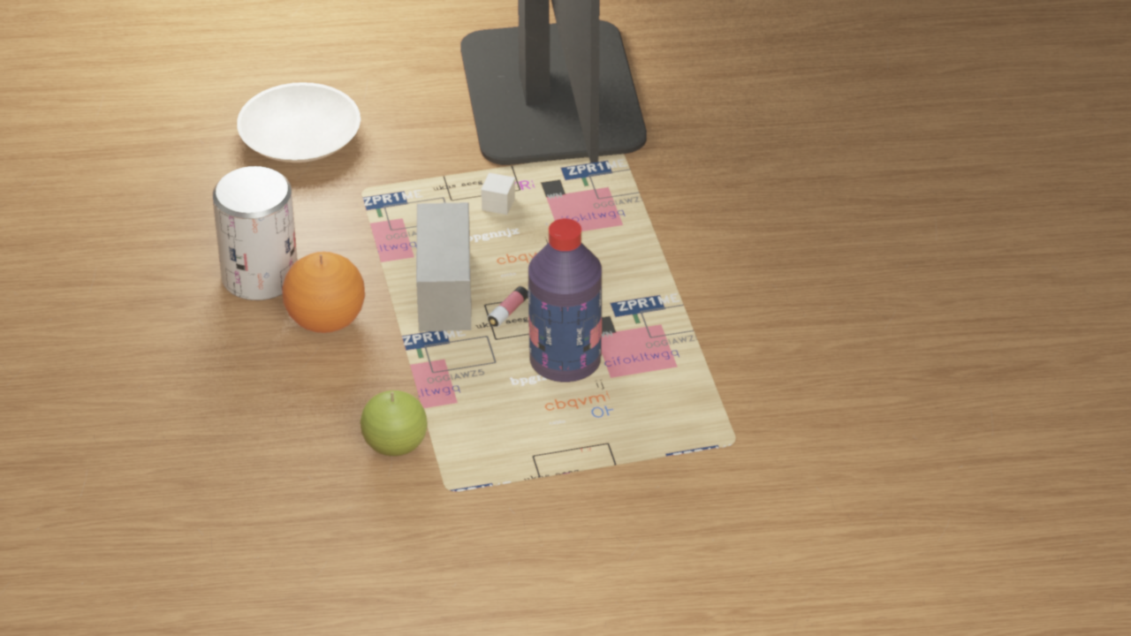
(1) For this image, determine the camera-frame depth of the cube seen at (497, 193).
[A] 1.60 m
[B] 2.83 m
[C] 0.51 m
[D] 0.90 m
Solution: B
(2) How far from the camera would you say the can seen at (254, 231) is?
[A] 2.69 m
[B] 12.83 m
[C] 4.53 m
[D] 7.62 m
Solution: A
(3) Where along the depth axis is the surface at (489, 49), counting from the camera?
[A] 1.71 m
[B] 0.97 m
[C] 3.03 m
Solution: C
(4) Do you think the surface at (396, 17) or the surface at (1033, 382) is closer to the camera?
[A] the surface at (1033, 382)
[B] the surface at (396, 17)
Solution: A
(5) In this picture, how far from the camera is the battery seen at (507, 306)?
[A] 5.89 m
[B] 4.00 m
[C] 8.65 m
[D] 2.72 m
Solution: D
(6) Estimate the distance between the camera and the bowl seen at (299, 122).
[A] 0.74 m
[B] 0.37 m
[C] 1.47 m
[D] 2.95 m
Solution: D
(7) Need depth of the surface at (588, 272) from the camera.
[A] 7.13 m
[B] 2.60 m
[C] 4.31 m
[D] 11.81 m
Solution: B
